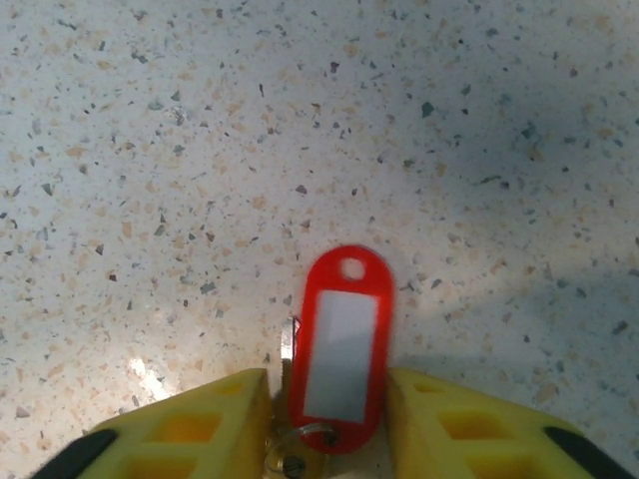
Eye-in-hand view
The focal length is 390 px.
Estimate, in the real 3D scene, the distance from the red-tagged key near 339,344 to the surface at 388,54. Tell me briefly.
Approximately 7.9 centimetres.
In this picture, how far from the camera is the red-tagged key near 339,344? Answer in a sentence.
That's 9.6 centimetres.
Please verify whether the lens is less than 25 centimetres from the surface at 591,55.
yes
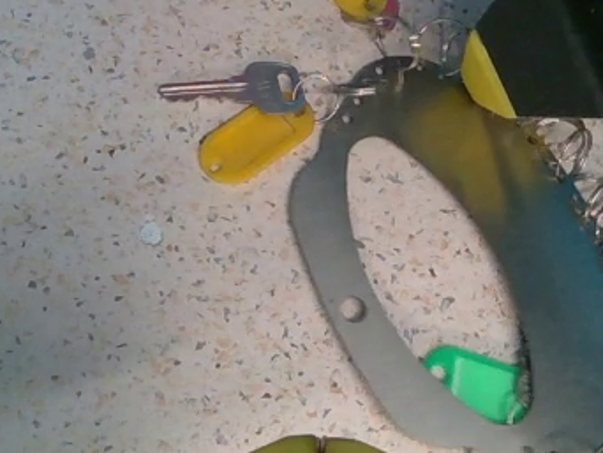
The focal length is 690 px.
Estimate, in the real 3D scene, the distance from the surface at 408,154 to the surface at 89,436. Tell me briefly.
Approximately 15.1 centimetres.
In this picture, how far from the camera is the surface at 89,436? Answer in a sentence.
That's 20.3 centimetres.
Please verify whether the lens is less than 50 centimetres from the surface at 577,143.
yes
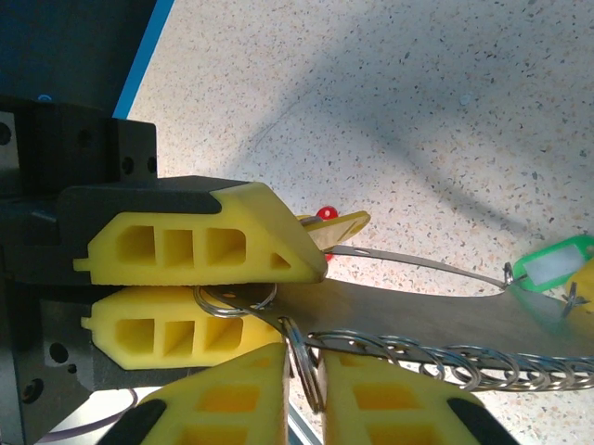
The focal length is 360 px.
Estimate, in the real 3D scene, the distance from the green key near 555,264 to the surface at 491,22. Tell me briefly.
Approximately 17.1 centimetres.
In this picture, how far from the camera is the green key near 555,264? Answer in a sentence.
That's 21.2 centimetres.
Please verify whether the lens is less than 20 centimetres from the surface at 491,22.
no
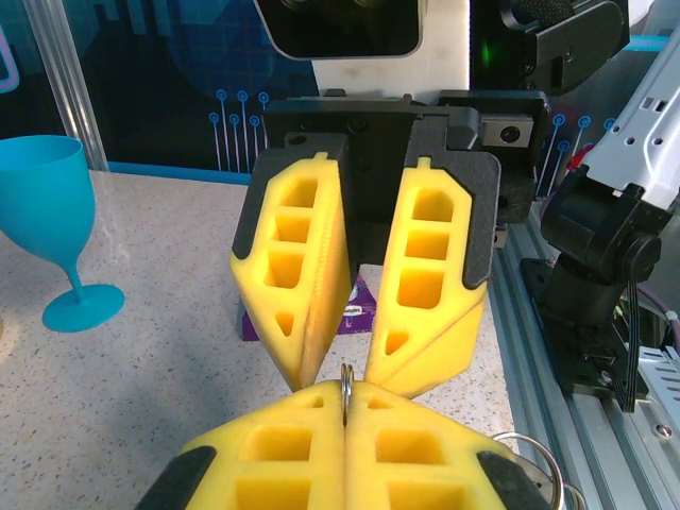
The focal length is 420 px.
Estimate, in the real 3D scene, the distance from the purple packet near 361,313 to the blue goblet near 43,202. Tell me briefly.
Approximately 28.6 centimetres.
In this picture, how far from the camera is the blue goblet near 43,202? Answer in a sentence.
That's 32.1 centimetres.
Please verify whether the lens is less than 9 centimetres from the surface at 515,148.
no
